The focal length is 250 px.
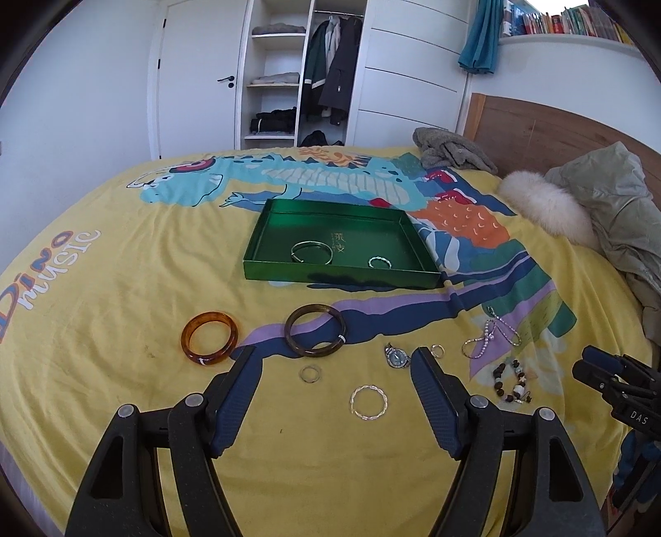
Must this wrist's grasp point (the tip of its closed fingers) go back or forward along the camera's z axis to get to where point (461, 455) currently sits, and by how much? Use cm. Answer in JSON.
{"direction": "back", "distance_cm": 7.3}

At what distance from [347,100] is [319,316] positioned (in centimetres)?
153.1

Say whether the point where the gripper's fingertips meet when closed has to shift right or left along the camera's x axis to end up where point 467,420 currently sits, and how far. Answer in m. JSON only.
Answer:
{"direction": "right", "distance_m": 0.044}

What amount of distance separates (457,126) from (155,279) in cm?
185.7

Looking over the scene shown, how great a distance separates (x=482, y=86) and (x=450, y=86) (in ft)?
0.766

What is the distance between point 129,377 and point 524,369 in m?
0.512

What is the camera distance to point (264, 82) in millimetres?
1245

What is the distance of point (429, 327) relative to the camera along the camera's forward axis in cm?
33.3

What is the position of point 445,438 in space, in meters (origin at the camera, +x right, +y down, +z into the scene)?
(0.037, 0.054, 0.070)

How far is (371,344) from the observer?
0.304 m

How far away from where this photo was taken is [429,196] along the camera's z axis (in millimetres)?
709

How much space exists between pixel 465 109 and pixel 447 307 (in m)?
1.634

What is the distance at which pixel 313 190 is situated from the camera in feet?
2.078

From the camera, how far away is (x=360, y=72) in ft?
3.790

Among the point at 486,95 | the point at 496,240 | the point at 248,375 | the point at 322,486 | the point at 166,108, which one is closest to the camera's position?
the point at 248,375

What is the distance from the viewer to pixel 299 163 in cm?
83.6

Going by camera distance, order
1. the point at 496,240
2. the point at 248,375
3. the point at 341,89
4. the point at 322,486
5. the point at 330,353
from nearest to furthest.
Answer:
the point at 248,375 → the point at 322,486 → the point at 330,353 → the point at 496,240 → the point at 341,89

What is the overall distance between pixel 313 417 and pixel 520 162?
1221 mm

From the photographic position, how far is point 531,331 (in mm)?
318

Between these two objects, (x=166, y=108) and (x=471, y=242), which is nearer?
(x=471, y=242)

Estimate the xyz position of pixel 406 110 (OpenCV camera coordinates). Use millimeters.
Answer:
(448, -1097, 1320)

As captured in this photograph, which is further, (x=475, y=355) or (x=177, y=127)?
(x=177, y=127)

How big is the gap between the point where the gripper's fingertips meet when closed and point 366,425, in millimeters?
151

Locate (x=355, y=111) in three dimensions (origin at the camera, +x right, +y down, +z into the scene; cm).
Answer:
(11.7, -106.3, 133.1)

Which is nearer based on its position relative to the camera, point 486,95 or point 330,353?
point 330,353

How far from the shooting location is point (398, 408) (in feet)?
0.798

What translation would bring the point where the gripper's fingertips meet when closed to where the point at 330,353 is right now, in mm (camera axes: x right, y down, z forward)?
(-6, 47, 152)
